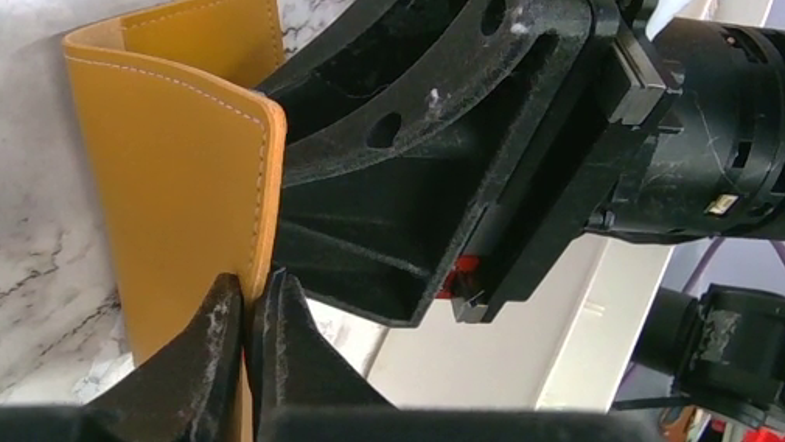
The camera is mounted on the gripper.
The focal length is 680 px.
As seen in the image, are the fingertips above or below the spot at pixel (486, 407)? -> The fingertips appear above the spot at pixel (486, 407) in the image.
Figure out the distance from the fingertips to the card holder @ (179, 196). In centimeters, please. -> 2.7 cm, roughly.
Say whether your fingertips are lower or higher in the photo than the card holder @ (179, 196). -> In the photo, the fingertips appear lower than the card holder @ (179, 196).
